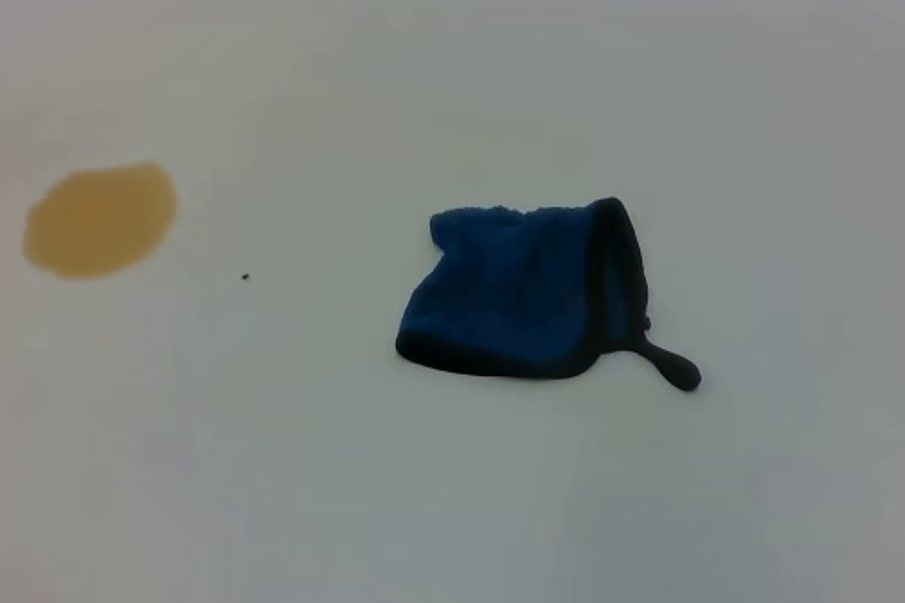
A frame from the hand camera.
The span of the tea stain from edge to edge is 8 centimeters.
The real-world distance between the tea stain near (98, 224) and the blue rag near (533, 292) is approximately 25 centimeters.
